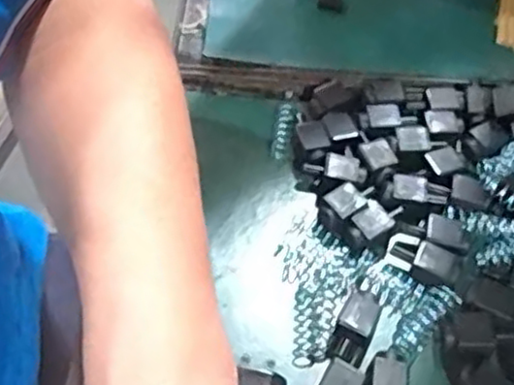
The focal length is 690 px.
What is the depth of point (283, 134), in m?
0.434
